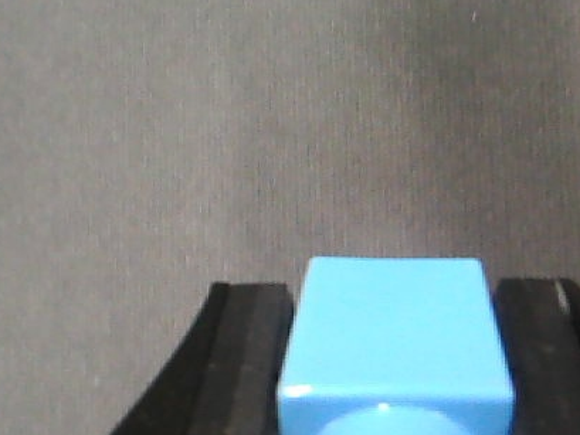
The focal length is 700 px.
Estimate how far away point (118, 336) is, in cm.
25.2
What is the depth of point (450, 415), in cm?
8.1
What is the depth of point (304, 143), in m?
0.252
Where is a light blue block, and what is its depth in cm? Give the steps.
Location: (394, 393)
Edges: (280, 382), (511, 382)
Apparent size = 511 - 280 = 231 px
Physical size ≈ 2.7 cm
Distance from the camera = focal length * physical size / apparent size = 700 * 2.7 / 231 = 8.2 cm
